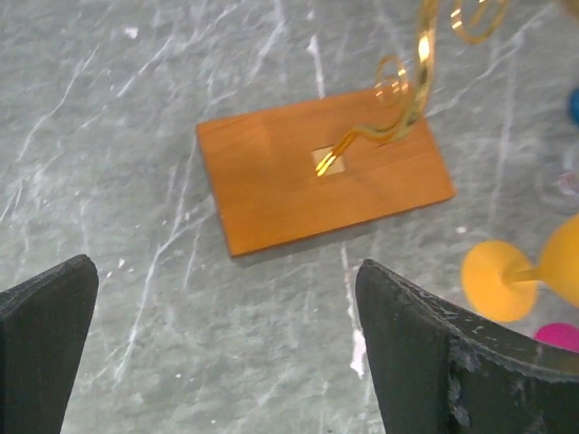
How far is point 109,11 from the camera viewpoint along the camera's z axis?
0.417m

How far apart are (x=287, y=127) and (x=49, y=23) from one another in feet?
0.802

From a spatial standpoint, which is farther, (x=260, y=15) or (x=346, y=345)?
(x=260, y=15)

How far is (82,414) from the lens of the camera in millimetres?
328

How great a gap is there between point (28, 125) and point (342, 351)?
33.1 cm

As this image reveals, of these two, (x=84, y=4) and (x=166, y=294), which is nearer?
(x=166, y=294)

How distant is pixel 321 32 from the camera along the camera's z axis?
46.2 cm

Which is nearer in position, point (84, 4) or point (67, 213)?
point (67, 213)

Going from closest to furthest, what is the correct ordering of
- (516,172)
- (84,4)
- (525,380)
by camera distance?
(525,380) → (84,4) → (516,172)

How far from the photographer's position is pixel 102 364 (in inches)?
13.37

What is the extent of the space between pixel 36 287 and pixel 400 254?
0.351 meters

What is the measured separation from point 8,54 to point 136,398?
1.058 ft

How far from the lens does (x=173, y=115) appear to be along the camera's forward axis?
0.405 m

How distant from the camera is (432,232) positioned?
43.0 centimetres

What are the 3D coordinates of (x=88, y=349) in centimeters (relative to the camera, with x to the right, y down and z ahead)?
(-15.7, 10.3, 34.0)

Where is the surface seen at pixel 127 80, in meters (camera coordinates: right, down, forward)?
(-0.149, -0.126, 0.403)

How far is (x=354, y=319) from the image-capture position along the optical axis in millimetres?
392

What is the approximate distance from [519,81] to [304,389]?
38.5cm

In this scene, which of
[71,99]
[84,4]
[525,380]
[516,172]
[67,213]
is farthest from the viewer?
[516,172]

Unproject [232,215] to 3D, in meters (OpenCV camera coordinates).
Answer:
(-0.047, -0.001, 0.372)

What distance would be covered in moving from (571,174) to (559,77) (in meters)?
0.141

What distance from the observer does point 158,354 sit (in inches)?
13.80

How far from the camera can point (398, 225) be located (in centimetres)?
42.5
